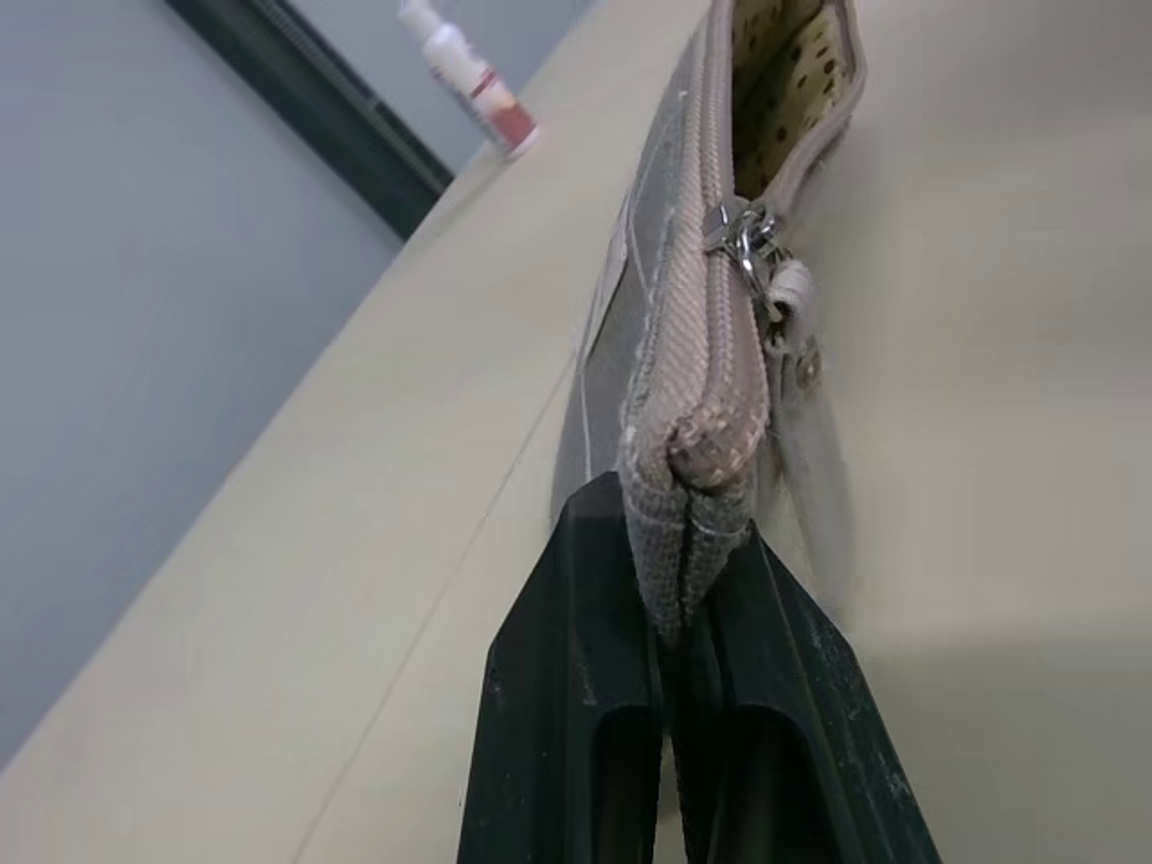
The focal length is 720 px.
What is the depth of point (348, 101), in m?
0.898
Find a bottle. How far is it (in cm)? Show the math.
Position in the image: (465, 74)
Opposite edges: (448, 88), (482, 59)
Apparent span = sqrt((482 - 448)^2 + (88 - 59)^2) = 45 px
Real span ≈ 3.6 cm
Depth = focal length * real span / apparent span = 720 * 3.6 / 45 = 57.6 cm
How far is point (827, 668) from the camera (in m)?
0.064
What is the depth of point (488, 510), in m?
0.259
